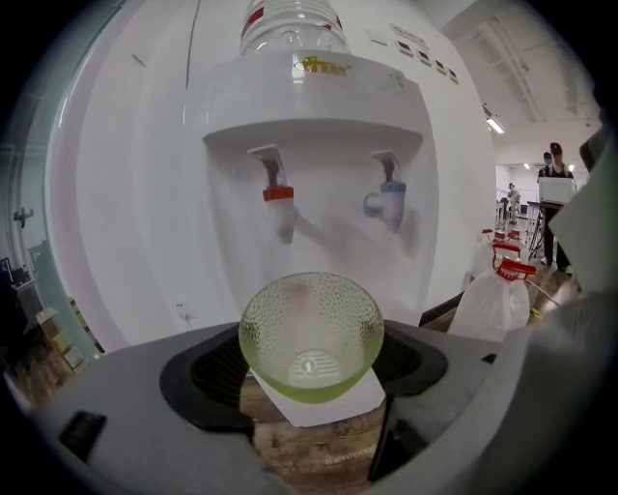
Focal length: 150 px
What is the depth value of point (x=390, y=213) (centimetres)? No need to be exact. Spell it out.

Fourteen centimetres.

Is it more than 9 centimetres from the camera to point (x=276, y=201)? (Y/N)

Y.

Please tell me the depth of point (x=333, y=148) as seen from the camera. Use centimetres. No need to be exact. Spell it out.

Fourteen centimetres.

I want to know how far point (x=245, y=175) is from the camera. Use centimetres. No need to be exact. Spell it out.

Thirteen centimetres.

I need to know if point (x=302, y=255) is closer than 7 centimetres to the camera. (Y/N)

N.

